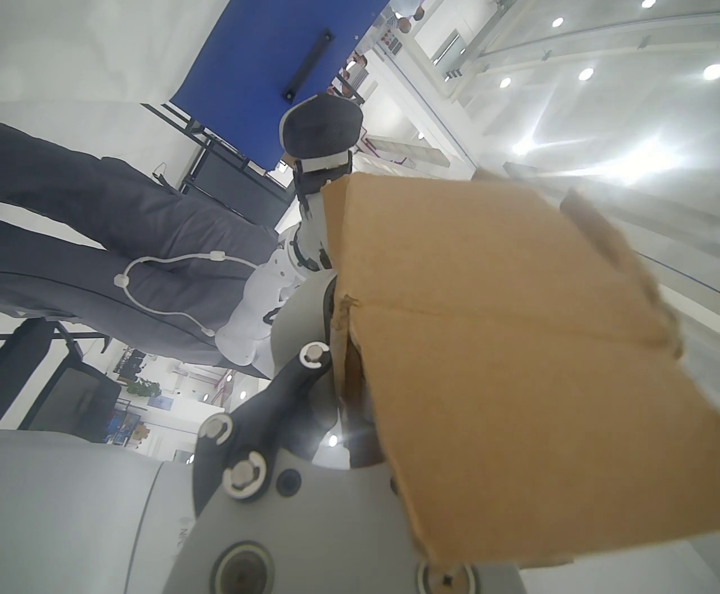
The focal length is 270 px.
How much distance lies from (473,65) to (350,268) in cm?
673.3

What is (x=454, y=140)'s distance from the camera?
4841 millimetres

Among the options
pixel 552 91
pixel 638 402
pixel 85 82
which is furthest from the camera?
pixel 552 91

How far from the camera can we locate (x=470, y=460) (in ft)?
0.18

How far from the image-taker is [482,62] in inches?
183.76

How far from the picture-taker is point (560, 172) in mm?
3971

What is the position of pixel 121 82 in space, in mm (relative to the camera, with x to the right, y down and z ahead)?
(-233, -218, 251)

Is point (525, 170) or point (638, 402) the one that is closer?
point (638, 402)

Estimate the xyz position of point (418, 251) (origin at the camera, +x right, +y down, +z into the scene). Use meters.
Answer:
(0.022, -0.014, 0.086)

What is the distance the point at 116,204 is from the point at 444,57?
656.9cm

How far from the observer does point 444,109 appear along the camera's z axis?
464.9 cm

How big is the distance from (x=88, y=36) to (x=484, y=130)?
628.6 centimetres

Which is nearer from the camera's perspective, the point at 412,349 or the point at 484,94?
the point at 412,349

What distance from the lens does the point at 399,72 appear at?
4.33m

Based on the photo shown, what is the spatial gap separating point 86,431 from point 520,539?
1967 millimetres

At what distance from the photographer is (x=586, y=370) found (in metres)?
0.07

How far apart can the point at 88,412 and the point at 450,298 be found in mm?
1941

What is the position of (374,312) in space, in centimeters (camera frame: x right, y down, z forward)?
(0.7, 0.4, 7.5)

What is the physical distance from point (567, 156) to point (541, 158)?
395 millimetres

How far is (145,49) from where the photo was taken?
9.95 inches

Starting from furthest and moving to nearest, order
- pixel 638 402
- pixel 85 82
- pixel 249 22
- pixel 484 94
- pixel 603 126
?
pixel 484 94 > pixel 603 126 > pixel 249 22 > pixel 85 82 > pixel 638 402

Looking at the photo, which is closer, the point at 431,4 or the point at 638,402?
the point at 638,402

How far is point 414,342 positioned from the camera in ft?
0.23
